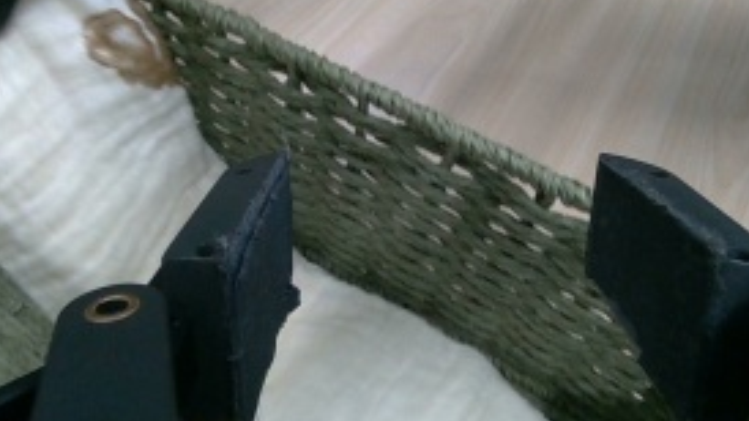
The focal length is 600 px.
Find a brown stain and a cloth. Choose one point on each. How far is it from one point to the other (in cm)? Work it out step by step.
Brown stain: at (124, 39), depth ≈ 17.0 cm
Cloth: at (34, 124), depth ≈ 15.5 cm
Gap across the image ≈ 3.1 cm
Depth gap = 17.0 - 15.5 = 1.5 cm
Distance = sqrt(gap across the image^2 + depth gap^2) = sqrt(3.1^2 + 1.5^2) = 3.4 cm
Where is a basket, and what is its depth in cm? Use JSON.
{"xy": [436, 220], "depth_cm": 18.7}
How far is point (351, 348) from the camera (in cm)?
21.7
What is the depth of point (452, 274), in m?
0.202
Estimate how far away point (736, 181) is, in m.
0.313
